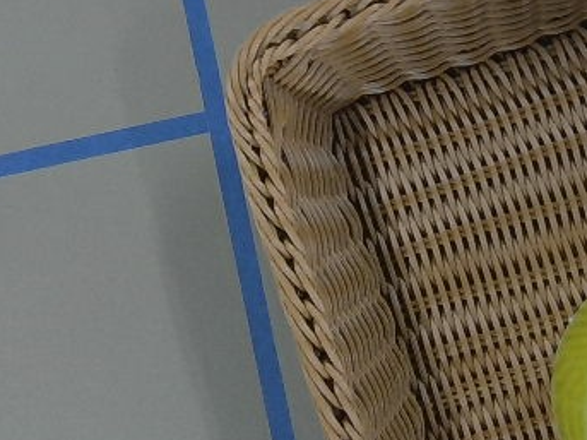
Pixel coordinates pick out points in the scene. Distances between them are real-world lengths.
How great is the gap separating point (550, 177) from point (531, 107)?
32mm

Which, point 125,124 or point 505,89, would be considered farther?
point 125,124

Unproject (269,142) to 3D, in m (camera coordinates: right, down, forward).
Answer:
(-0.009, -0.029, 0.299)

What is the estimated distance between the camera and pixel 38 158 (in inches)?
14.77

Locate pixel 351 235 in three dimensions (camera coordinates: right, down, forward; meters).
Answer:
(0.025, 0.007, 0.345)

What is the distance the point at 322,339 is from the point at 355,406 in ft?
0.090

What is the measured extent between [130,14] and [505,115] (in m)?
0.180

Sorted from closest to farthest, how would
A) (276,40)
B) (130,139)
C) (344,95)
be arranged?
(276,40), (344,95), (130,139)

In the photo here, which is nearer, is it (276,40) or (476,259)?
(276,40)

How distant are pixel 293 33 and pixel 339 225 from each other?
0.085 meters

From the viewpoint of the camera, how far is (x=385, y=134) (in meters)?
0.351

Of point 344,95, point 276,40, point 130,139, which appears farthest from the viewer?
point 130,139

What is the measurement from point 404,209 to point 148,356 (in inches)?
5.29

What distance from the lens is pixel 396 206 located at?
35.0 cm

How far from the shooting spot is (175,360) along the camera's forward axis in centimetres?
36.9

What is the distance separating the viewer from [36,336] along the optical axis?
1.230ft

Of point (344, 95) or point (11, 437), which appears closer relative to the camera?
point (344, 95)

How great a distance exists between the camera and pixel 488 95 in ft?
1.143

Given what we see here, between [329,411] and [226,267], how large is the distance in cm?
9.7

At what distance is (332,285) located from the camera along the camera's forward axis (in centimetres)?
31.4

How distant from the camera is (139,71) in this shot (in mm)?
372

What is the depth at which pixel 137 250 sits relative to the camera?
1.219ft

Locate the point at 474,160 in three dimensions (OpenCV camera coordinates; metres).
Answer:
(0.080, -0.026, 0.348)
